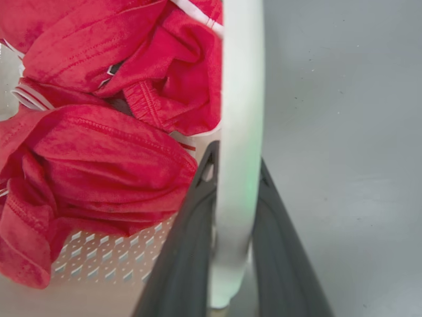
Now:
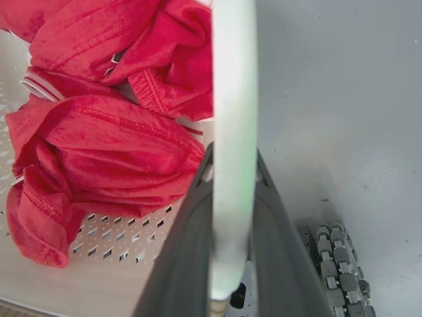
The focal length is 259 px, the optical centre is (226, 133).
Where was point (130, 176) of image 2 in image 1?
moved
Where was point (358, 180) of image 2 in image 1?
[361, 293]
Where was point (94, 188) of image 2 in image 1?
moved
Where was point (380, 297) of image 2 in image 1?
out of view
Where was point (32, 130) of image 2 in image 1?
moved
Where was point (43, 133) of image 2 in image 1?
moved
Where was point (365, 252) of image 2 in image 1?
out of view
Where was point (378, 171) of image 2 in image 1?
[387, 283]
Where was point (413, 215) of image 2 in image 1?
out of view
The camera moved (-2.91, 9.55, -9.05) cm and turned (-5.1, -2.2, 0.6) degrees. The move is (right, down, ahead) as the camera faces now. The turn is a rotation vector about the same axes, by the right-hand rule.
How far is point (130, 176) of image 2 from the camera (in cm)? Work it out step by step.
In image 1: it moved, so can't triangulate
Estimated depth ~ 20.8 cm
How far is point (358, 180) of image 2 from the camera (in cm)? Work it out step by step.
In image 1: (361, 293)
Lens distortion: too large to triangulate
Estimated depth ~ 42.0 cm
